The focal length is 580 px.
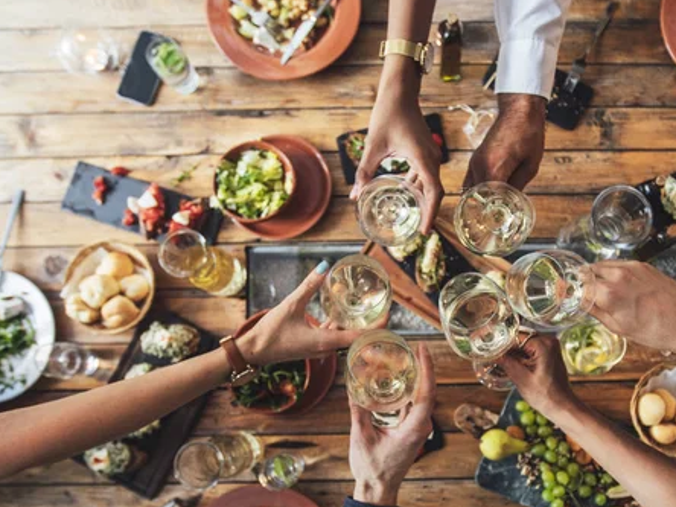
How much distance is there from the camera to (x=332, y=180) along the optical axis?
2.36m

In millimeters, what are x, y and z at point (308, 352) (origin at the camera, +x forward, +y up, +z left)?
(1853, -314, 92)

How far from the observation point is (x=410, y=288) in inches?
85.2

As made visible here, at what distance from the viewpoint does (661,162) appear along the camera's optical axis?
2252 mm

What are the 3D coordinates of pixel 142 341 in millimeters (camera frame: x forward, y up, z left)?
(2271, -337, 739)

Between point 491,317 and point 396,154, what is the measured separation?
23.6 inches

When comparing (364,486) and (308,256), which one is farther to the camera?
(308,256)

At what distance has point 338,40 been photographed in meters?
2.36

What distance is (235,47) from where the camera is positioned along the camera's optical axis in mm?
2385

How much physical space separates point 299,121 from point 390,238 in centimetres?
82

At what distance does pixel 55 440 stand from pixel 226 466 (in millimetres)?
612

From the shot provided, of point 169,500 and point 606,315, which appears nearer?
point 606,315

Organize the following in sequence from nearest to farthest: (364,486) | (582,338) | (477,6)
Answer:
1. (364,486)
2. (582,338)
3. (477,6)

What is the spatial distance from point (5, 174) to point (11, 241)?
29cm

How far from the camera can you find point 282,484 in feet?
6.87

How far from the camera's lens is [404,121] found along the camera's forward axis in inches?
73.2

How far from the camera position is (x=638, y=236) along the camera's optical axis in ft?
6.67

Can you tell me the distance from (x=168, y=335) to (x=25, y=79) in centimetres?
132

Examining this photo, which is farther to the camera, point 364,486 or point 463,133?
point 463,133

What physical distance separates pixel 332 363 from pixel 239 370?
0.42m

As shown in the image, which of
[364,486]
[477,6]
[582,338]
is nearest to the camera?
[364,486]

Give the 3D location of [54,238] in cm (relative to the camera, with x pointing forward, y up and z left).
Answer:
(249, 6, 116)

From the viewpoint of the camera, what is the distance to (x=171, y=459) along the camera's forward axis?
2213 millimetres
